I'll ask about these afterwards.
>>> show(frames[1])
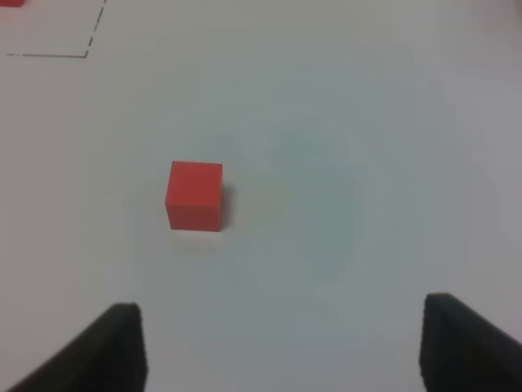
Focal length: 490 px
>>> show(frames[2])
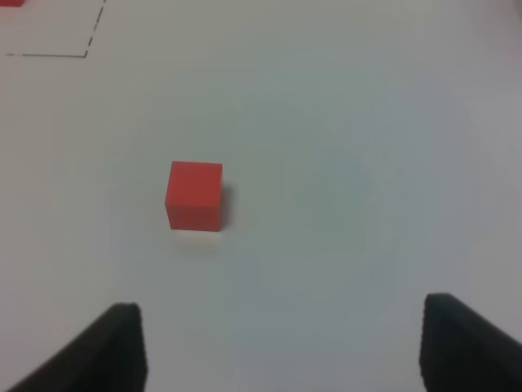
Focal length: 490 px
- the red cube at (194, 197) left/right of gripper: left
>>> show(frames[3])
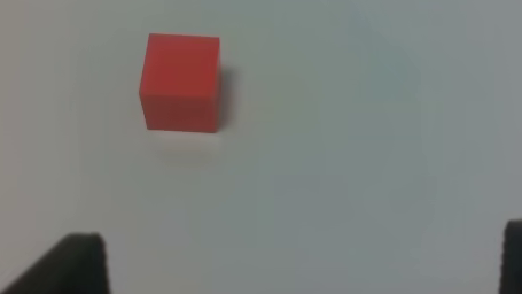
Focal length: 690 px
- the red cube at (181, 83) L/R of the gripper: left
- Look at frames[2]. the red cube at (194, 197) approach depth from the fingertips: 24.9 centimeters
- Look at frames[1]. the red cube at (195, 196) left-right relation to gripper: left
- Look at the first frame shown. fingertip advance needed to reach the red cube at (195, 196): 25.0 centimeters
